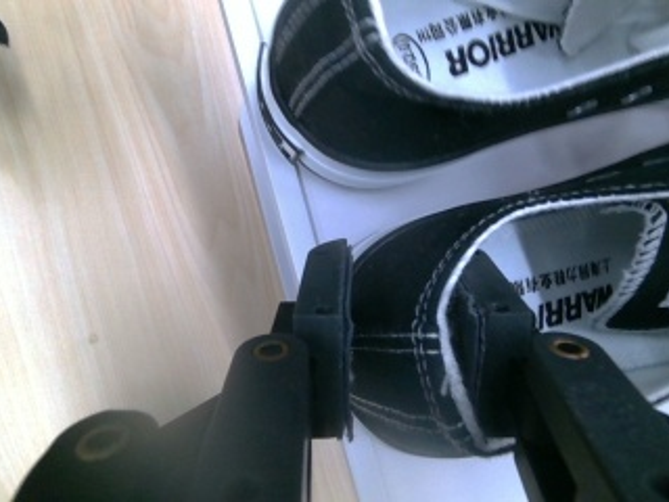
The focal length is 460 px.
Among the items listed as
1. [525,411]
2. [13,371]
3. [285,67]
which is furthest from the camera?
[13,371]

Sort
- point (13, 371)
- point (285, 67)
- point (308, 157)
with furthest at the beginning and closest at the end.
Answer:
1. point (13, 371)
2. point (308, 157)
3. point (285, 67)

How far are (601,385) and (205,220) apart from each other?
285 millimetres

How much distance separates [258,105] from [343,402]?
0.331 feet

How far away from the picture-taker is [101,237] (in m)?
0.30

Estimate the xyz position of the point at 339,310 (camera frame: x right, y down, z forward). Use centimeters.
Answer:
(0.1, 1.1, 8.1)

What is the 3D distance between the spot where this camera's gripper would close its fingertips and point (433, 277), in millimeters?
22

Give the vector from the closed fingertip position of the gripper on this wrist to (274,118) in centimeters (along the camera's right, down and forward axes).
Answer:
(-3.0, -4.3, 1.5)

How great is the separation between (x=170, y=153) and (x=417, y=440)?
0.896 ft

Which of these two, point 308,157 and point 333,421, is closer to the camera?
point 333,421

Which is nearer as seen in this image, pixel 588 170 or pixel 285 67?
pixel 285 67

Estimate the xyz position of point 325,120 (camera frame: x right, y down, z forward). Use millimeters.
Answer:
(-2, -33, 115)

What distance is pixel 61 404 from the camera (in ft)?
0.97

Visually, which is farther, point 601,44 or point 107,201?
point 107,201

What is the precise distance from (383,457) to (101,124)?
0.28 m

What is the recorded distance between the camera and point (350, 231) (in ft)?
0.51

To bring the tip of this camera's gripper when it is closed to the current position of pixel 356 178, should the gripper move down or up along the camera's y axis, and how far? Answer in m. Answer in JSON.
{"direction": "up", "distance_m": 0.029}

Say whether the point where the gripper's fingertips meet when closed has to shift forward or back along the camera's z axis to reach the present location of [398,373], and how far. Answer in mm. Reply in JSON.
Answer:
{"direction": "back", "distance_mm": 21}

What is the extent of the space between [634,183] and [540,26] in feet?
0.21

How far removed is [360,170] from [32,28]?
0.30m

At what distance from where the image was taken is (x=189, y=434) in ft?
0.21

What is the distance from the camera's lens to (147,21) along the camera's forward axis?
1.042ft

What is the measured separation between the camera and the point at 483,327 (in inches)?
3.03

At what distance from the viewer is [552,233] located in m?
0.16

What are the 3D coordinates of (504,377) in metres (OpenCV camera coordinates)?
(0.030, 0.022, 0.079)

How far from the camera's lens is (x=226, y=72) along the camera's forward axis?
1.060ft

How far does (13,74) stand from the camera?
0.998 feet
